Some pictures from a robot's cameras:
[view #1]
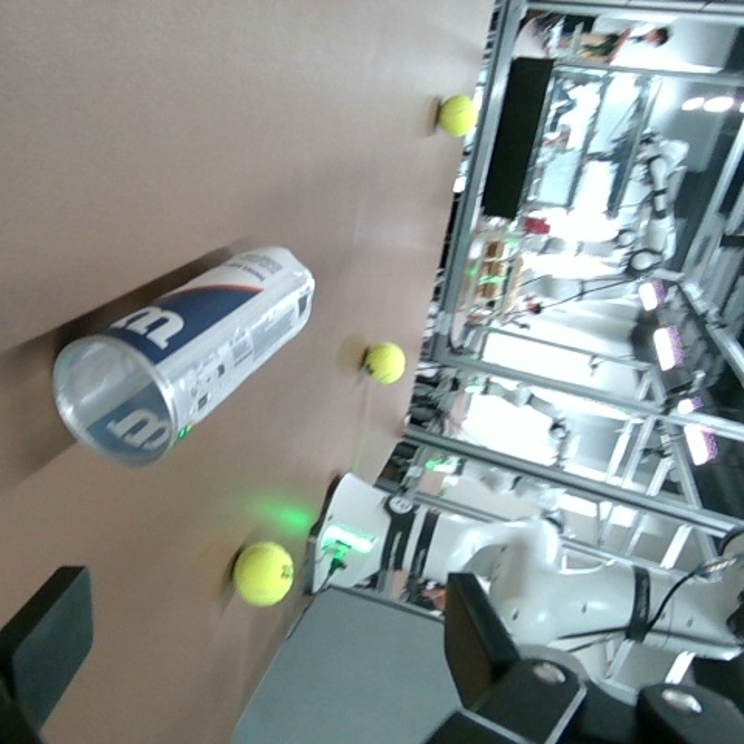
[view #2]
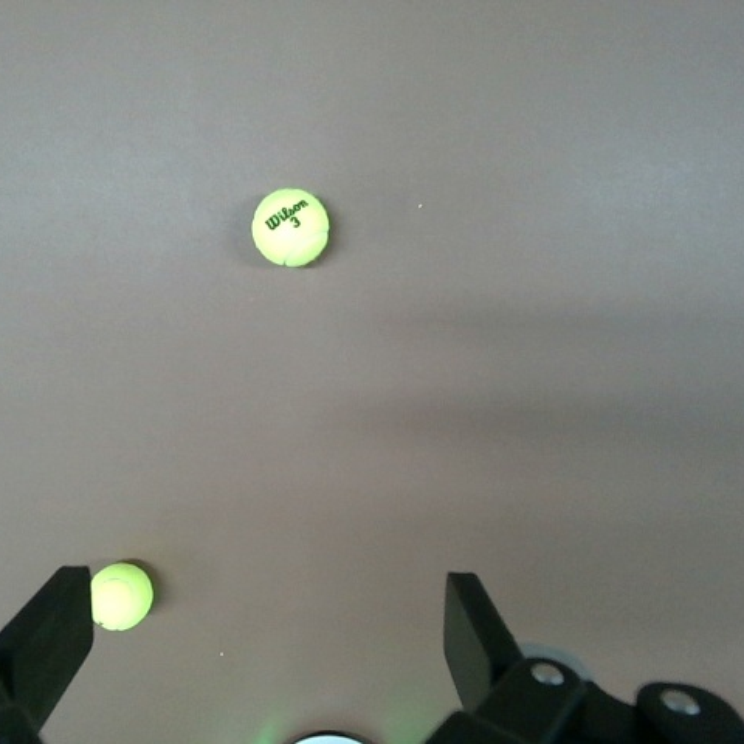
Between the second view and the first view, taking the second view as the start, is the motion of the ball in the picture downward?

yes

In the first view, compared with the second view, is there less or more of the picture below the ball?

less

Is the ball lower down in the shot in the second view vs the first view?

no

